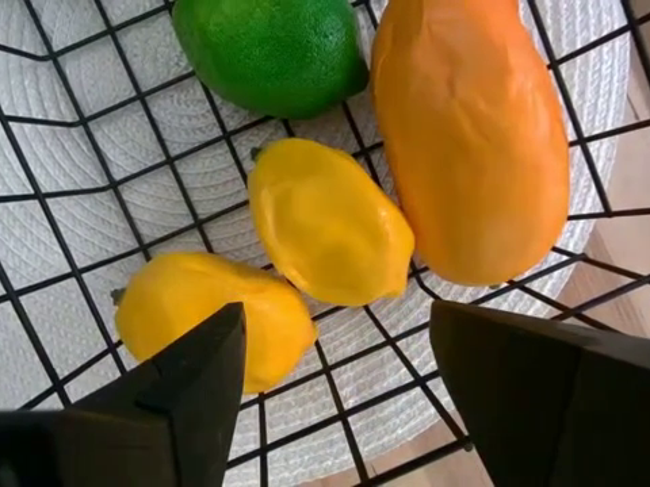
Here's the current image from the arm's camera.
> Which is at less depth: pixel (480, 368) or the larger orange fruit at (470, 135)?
Pixel (480, 368).
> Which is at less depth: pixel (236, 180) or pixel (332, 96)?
Pixel (332, 96).
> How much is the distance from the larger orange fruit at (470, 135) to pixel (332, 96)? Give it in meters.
0.05 metres.
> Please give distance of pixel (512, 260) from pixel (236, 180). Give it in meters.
0.11 metres.
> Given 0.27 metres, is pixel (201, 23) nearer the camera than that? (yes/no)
Yes.
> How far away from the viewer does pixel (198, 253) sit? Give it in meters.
0.16 metres.
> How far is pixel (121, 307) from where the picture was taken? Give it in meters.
0.14 metres.
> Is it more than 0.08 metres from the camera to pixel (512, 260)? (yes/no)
Yes.
